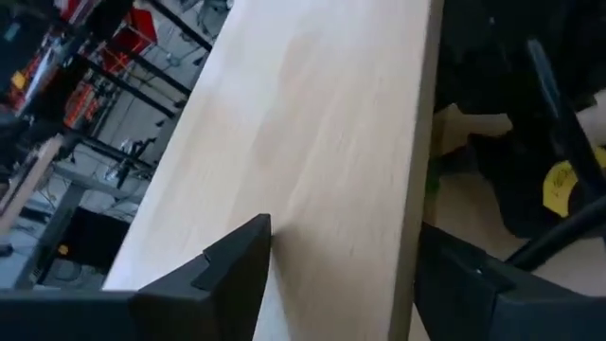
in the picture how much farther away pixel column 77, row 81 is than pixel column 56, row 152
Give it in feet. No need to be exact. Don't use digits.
one foot
